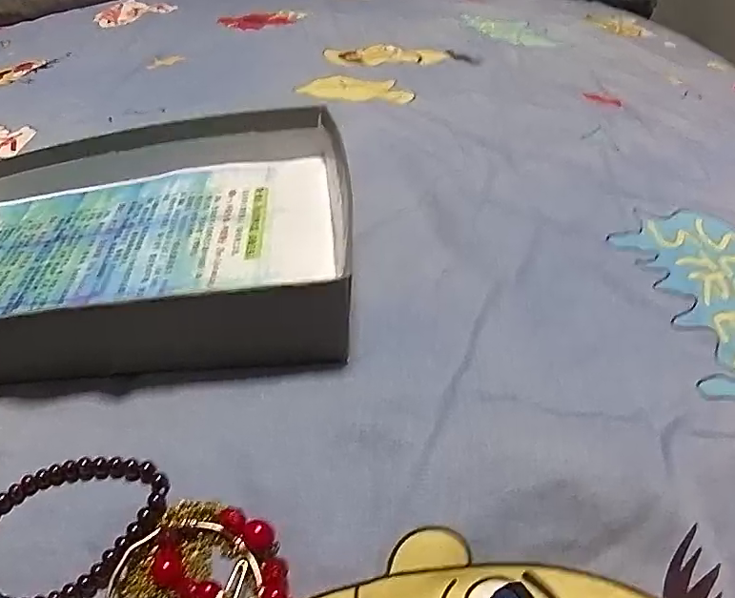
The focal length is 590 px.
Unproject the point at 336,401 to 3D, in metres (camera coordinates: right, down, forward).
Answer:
(-0.011, 0.034, 0.196)

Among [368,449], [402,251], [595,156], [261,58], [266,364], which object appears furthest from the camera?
[261,58]

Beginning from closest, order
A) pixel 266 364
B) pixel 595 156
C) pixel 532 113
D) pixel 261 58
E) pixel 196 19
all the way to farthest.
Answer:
pixel 266 364 < pixel 595 156 < pixel 532 113 < pixel 261 58 < pixel 196 19

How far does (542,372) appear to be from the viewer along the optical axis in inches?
8.42

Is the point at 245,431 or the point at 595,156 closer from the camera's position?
the point at 245,431

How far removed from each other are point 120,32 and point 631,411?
0.847 m

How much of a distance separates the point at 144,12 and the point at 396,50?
53.2 centimetres

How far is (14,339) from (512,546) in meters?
0.185

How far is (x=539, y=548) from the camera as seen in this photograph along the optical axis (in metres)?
0.158

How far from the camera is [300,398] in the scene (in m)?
0.197

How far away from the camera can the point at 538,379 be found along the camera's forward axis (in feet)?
0.690

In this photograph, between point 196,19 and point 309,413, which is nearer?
point 309,413

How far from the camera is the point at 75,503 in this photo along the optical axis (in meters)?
0.162

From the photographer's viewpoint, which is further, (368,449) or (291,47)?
(291,47)

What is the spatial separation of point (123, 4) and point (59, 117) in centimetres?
58.2

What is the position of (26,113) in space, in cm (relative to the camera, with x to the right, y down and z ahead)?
(-32.7, -20.7, 50.6)

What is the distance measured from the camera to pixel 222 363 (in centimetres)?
20.5

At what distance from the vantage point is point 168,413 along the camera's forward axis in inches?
7.54

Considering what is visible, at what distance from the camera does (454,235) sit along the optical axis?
28.8 centimetres

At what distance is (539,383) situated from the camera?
0.683 feet

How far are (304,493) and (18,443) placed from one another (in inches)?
4.28

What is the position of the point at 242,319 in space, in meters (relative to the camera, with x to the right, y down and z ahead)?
(-0.042, 0.007, 0.194)

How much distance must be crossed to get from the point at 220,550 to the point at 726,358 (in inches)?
9.07
